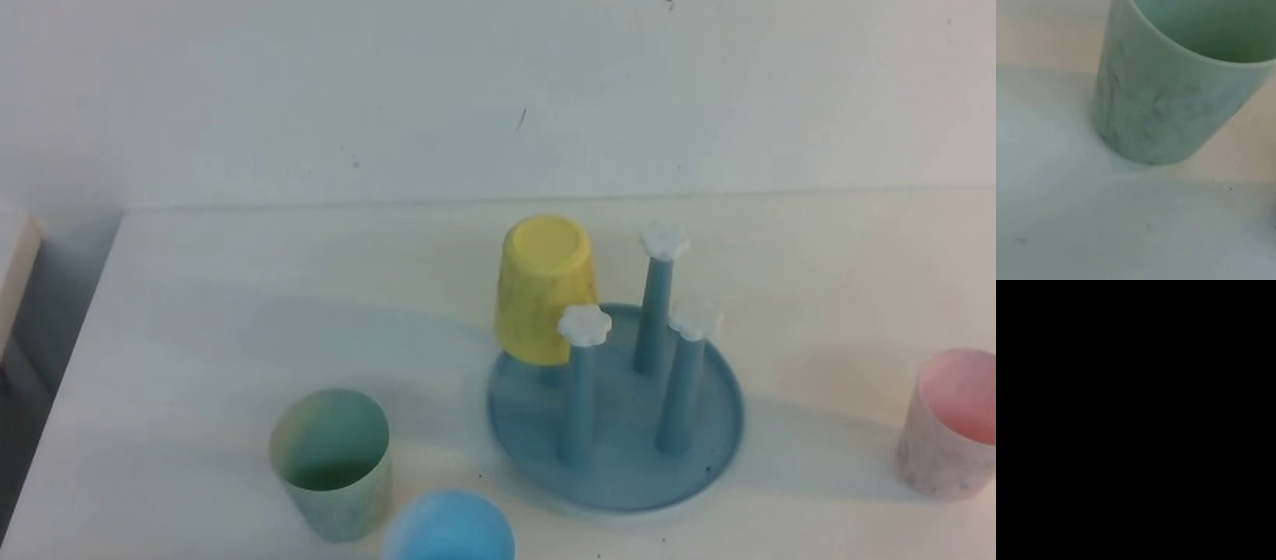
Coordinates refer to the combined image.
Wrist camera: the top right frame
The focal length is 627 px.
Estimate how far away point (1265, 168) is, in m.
0.330
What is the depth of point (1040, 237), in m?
0.286
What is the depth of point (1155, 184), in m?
0.311
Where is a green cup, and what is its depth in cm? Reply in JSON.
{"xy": [1200, 63], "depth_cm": 23.7}
